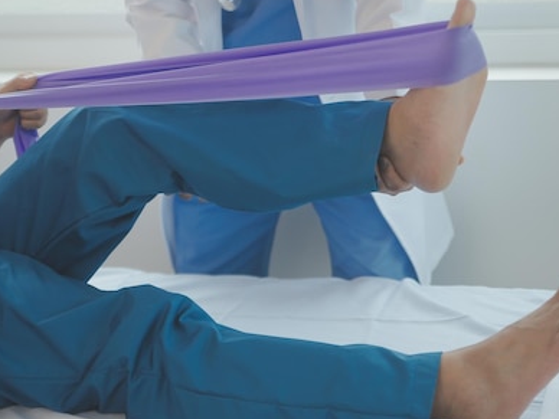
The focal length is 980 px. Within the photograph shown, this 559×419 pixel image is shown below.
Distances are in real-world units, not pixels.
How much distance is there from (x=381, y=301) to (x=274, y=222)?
0.40 metres

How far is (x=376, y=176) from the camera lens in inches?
50.0

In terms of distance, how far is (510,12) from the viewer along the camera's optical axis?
226 centimetres

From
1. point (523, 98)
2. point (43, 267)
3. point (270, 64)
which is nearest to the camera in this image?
point (270, 64)

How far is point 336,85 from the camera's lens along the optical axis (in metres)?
1.18

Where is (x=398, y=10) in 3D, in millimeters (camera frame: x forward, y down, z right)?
(1606, -326, 195)

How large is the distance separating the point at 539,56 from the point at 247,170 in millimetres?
1170

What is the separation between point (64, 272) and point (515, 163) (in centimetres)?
108

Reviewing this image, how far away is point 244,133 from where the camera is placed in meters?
1.29

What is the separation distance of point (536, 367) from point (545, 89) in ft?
3.34

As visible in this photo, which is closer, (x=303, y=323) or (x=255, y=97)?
(x=255, y=97)

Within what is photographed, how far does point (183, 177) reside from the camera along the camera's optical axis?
135 cm

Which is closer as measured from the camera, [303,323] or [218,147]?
[218,147]

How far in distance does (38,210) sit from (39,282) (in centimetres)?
12

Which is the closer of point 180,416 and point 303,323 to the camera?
point 180,416

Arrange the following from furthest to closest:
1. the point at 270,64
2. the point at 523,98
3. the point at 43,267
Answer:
the point at 523,98, the point at 43,267, the point at 270,64

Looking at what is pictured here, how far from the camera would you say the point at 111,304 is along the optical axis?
1.36 metres

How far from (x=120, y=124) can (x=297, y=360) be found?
405 mm

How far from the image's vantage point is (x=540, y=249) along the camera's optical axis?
2.17 m

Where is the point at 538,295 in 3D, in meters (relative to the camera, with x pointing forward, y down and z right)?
(1.74, 0.15, 0.46)

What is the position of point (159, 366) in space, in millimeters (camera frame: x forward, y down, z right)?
(1299, 210, -161)

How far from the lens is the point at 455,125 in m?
1.22

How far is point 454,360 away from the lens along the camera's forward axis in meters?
1.25
